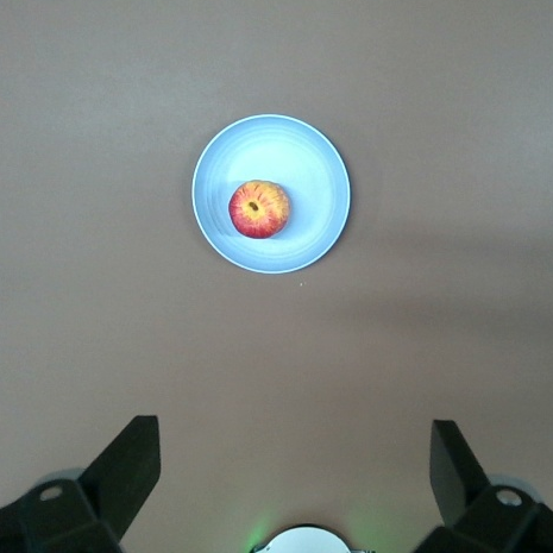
Laterally, the apple at (x=258, y=205) lies away from the gripper tips by 0.069 metres to the left.
Along the gripper's pointing direction, the apple at (x=258, y=205) lies ahead of the fingertips by 0.392 metres.
The gripper-frame vertical offset from the gripper line to the apple at (x=258, y=205) comes out to 0.108 metres up.
